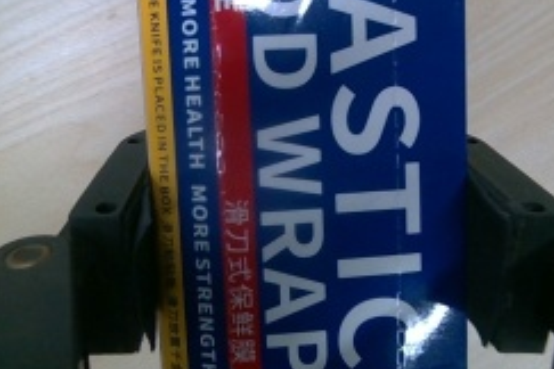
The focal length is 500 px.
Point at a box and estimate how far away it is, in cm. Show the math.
Pixel: (302, 1)
Endpoints: (149, 132), (464, 129)
Size in the image = sqrt((464 - 149)**2 + (132 - 129)**2) = 315 px
Actual size ~ 5.2 cm
Distance = focal length * actual size / size in the image = 500 * 5.2 / 315 = 8.3 cm
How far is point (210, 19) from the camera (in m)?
0.078
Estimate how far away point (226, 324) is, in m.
0.081
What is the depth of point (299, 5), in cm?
7.8
